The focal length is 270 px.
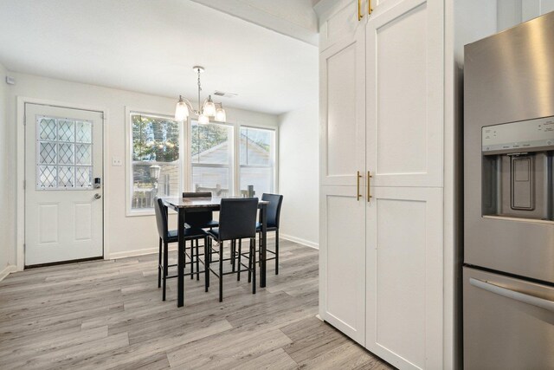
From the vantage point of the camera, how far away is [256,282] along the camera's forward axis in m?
3.07

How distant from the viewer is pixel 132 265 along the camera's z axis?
12.1 ft

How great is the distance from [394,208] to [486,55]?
0.84 m

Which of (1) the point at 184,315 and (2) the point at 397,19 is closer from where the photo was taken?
(2) the point at 397,19

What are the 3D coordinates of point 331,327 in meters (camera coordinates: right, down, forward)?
(0.42, 1.10, 2.08)

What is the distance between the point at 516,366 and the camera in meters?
1.10

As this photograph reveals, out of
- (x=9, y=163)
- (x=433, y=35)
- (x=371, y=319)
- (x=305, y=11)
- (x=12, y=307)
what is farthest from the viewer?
(x=9, y=163)

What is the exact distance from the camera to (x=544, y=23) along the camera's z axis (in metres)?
1.01

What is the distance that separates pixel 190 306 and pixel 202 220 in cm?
121

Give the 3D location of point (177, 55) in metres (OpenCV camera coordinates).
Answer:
(-1.08, -1.41, 2.93)

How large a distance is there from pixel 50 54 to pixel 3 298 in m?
2.54

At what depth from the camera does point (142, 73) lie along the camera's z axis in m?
3.42

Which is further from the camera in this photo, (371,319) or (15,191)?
(15,191)

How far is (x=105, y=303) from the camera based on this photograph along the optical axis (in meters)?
2.54

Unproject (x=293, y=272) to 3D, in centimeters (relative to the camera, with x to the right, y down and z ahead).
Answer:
(20, 110, 340)

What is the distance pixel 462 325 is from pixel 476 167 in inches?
30.8

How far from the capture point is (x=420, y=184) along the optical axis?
4.69 feet

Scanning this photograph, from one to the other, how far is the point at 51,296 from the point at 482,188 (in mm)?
3663

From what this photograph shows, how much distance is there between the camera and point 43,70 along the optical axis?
3.36 metres

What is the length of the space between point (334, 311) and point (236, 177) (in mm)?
3481

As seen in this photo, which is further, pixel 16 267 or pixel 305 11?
pixel 16 267

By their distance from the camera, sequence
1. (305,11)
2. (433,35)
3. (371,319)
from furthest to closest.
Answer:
(305,11)
(371,319)
(433,35)

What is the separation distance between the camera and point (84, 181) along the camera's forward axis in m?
3.85
